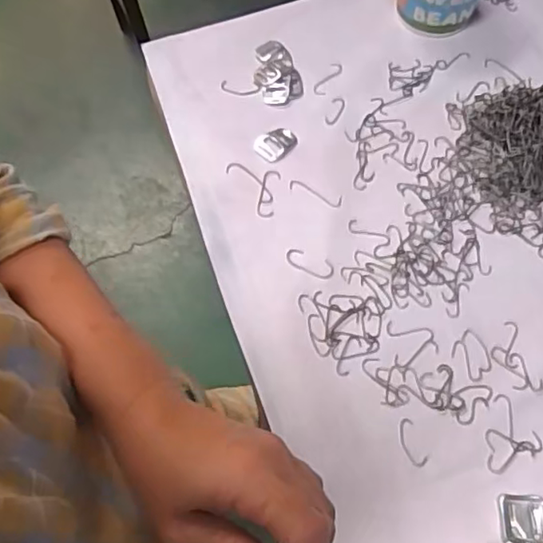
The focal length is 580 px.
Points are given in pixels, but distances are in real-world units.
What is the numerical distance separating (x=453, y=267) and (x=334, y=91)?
212mm

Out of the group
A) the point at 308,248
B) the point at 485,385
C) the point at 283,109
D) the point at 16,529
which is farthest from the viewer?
the point at 283,109

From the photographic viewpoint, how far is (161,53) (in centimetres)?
60.5

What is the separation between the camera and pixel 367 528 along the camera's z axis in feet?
1.347

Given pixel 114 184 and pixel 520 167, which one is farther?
pixel 114 184

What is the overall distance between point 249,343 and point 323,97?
0.836 ft

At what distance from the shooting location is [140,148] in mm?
1529

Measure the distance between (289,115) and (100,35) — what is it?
173.9cm

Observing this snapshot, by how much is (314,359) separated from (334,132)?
0.220 metres

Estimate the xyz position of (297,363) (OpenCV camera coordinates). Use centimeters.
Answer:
(2.1, 7.0, 46.5)

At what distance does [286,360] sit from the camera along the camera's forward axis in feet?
1.530

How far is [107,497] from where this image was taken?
333 mm

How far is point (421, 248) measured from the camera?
0.495 meters

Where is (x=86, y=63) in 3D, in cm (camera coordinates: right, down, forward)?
(-66.9, -76.4, 207.4)

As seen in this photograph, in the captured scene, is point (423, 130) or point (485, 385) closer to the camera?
point (485, 385)

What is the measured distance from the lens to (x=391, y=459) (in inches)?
17.02

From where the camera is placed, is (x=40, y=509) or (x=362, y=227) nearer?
(x=40, y=509)

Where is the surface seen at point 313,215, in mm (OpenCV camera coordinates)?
(38, -51, 508)

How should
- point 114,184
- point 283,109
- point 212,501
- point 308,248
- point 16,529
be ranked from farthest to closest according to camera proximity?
point 114,184
point 283,109
point 308,248
point 212,501
point 16,529

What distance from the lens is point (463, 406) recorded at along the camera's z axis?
1.457ft

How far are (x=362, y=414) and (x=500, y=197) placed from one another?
0.225 meters

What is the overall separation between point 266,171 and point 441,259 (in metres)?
0.174

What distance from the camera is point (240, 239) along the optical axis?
1.640 feet
